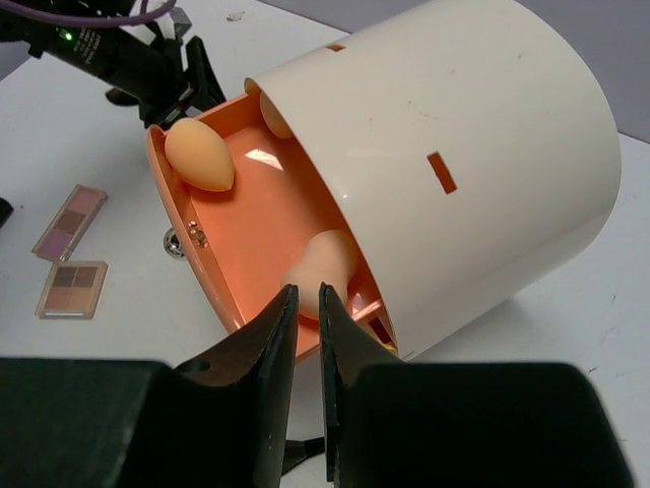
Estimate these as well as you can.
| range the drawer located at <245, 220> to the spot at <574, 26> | 42 cm |
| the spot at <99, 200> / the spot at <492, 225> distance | 50 cm |
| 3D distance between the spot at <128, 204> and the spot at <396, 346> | 43 cm |
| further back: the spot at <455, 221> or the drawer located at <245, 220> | The drawer located at <245, 220> |
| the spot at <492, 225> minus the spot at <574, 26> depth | -21 cm |
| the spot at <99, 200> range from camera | 52 cm |
